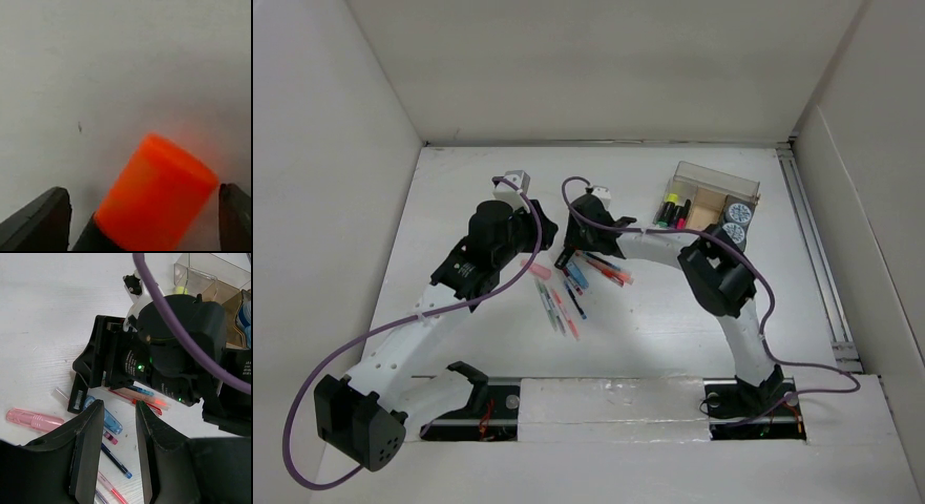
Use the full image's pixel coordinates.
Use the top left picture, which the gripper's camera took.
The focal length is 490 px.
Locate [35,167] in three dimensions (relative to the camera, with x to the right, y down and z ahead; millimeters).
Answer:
(-32, 15, 181)

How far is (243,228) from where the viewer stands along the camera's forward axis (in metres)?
0.104

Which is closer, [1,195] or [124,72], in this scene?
[124,72]

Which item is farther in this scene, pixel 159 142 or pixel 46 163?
pixel 46 163

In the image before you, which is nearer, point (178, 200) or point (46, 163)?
point (178, 200)

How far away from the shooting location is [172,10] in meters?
0.148

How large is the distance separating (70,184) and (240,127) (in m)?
0.065

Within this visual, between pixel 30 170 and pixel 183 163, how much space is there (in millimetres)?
65

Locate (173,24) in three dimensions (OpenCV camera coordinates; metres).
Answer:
(0.015, -0.031, 0.148)

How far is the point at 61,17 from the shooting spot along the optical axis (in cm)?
16.6

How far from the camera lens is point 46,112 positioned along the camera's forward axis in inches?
6.90

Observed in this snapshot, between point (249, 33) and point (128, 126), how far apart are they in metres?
0.049

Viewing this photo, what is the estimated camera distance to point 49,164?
0.178 metres

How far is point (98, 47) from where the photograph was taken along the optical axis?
162 millimetres

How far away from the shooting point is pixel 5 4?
176 millimetres

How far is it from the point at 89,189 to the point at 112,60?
0.046 metres

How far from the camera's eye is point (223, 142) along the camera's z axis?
14.7 centimetres
